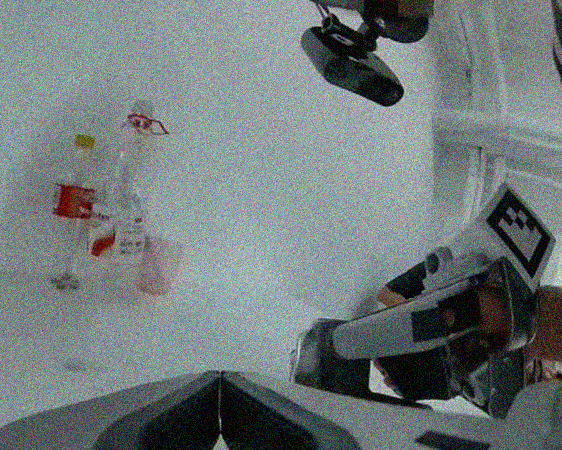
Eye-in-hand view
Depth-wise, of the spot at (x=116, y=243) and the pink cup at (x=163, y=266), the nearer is the spot at (x=116, y=243).
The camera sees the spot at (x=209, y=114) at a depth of 38.9 centimetres.
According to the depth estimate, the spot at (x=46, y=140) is 21.7 centimetres from the camera.
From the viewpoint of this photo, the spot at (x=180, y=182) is 38.0 centimetres away.
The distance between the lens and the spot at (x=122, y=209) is 25.9 centimetres.
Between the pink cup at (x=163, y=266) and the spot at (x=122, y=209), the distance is 13.2 centimetres.
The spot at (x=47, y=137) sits 21.8 centimetres from the camera.
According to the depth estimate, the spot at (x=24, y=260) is 20.0 centimetres from the camera.
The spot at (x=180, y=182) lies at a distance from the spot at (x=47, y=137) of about 23.8 centimetres.
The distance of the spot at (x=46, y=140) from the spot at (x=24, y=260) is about 19.8 centimetres.
